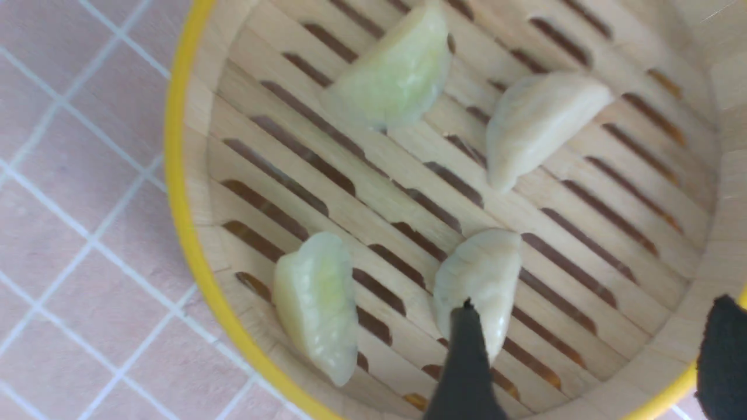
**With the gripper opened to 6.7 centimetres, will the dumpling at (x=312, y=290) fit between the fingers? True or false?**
True

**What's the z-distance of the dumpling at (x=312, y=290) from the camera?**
Maybe 0.191 metres.

